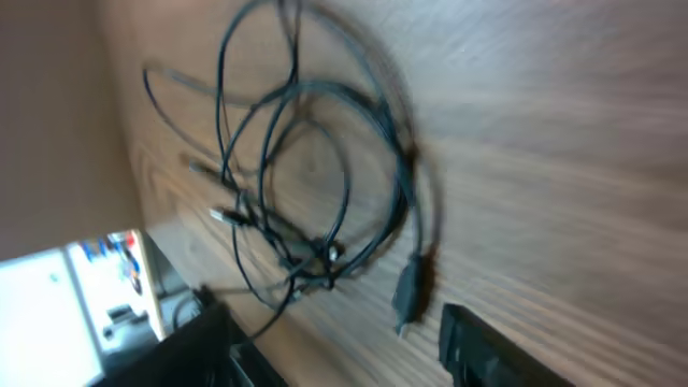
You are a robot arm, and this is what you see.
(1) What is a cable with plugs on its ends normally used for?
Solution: It is normally used to connect electronic devices so they can carry power or data.
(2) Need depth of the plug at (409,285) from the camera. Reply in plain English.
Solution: The depth is 0.171 m.
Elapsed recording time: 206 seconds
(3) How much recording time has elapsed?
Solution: 206 seconds
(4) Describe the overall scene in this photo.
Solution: A tangled black cable lies in loops on a brown wooden surface, with a few connectors visible. Dark gripper tips show at the bottom edge, and the lower left corner has a bright, blurry background with some small colourful items.
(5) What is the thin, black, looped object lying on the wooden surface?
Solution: It is a tangled black cable with connectors on its ends.
